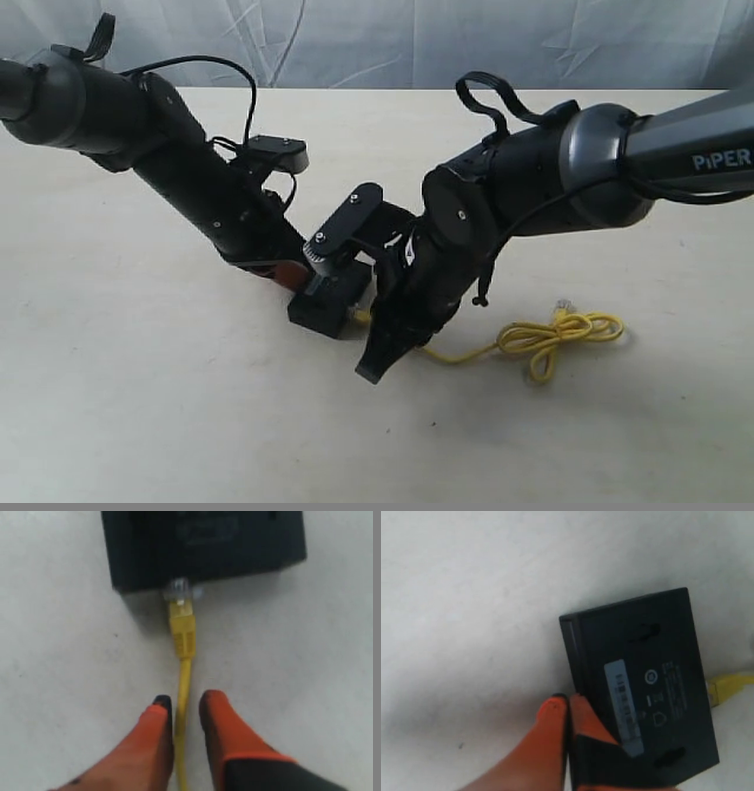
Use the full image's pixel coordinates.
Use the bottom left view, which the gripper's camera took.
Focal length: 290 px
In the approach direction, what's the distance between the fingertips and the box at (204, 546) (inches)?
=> 1.0 in.
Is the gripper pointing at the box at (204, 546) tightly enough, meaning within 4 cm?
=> Nope.
